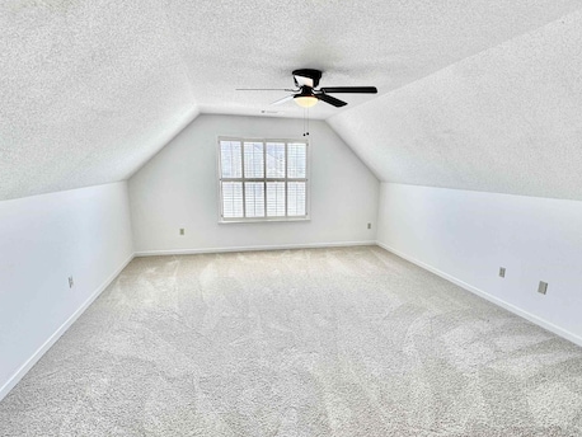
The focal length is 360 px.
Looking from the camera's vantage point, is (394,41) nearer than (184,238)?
Yes

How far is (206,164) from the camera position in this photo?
5.66 meters

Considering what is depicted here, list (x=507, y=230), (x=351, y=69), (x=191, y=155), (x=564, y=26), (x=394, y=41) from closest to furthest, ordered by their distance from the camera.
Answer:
1. (x=564, y=26)
2. (x=394, y=41)
3. (x=351, y=69)
4. (x=507, y=230)
5. (x=191, y=155)

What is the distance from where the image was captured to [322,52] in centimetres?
249

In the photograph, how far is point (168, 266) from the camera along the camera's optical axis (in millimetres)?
5190

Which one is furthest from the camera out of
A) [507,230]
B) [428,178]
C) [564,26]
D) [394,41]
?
[428,178]

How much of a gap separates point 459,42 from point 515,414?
2.24m

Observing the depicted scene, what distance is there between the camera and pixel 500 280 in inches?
147

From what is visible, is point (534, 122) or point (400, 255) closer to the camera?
point (534, 122)

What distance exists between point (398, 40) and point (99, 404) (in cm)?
286

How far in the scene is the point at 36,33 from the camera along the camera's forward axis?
135cm

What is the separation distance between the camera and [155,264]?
17.2 ft

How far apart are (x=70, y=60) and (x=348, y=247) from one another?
5157 millimetres

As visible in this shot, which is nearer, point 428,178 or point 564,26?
point 564,26

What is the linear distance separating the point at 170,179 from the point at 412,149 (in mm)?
3496

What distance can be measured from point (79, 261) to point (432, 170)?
4038 millimetres

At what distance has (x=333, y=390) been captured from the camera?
2.32 m

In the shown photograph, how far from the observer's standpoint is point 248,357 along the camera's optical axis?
276cm

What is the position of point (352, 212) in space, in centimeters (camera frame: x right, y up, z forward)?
(108, 8, 629)

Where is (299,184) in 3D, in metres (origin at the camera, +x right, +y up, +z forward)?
(0.15, 0.54, 6.08)

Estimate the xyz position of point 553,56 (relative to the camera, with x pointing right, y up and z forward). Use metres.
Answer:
(1.43, 0.88, 1.98)

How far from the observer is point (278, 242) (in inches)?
242

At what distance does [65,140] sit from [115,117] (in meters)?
0.42
